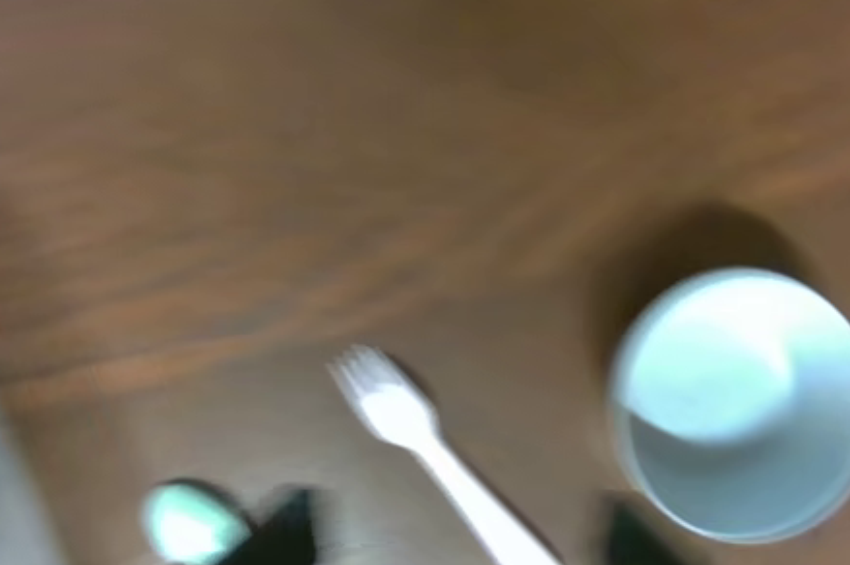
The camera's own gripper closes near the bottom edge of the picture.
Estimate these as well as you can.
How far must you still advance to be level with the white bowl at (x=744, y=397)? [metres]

It's 0.204 m.

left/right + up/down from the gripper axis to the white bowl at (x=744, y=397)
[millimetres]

The gripper should go 149 mm to the right and 105 mm down.

